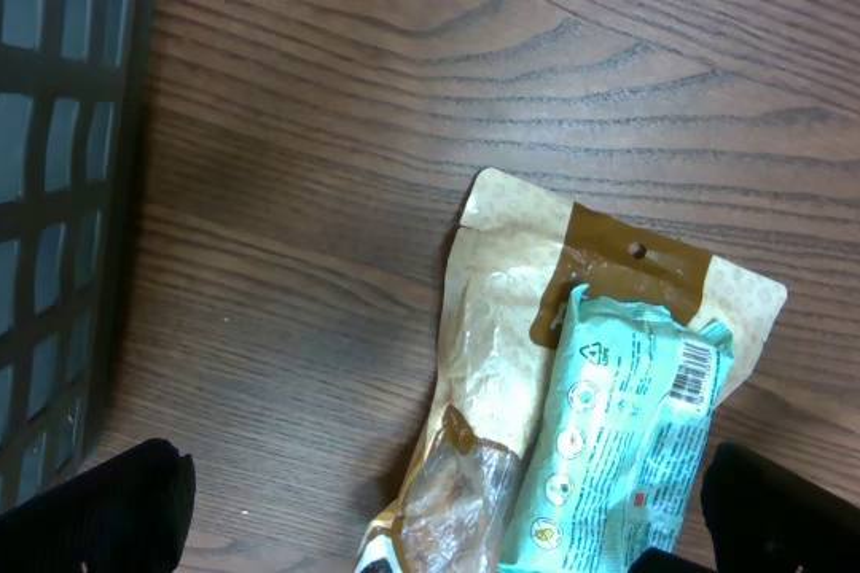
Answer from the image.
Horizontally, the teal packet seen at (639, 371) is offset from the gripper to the right.
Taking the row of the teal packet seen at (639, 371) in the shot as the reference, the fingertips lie below it.
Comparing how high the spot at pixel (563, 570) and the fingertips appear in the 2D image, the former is lower.
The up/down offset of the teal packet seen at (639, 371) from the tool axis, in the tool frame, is 5 cm down.
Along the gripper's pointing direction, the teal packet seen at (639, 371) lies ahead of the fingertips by 10 cm.
